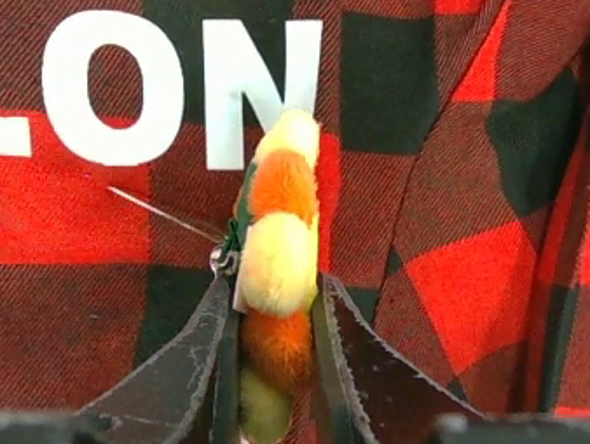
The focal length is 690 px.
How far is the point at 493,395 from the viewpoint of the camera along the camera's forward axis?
0.20m

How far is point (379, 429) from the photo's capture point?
71 mm

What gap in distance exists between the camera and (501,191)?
19.6 cm

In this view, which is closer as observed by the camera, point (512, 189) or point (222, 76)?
point (222, 76)

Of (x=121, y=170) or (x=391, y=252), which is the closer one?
(x=121, y=170)

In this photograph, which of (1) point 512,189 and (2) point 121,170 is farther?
(1) point 512,189

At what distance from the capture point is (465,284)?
7.75 inches

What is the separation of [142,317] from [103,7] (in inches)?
2.90

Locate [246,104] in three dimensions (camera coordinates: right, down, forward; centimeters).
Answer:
(-1.2, -2.9, 16.9)

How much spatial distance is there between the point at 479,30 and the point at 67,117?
0.11 metres

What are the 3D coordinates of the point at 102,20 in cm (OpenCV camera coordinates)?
(-4.4, -4.6, 15.5)

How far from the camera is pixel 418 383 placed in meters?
0.09

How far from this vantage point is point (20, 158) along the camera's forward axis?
0.497 ft

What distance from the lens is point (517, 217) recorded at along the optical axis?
7.79 inches

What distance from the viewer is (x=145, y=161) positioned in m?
0.16

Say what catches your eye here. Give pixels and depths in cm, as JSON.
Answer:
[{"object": "brooch", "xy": [278, 247], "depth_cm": 11.1}]

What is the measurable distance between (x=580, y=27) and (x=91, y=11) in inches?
5.22

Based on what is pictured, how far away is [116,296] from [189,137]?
4.2 centimetres
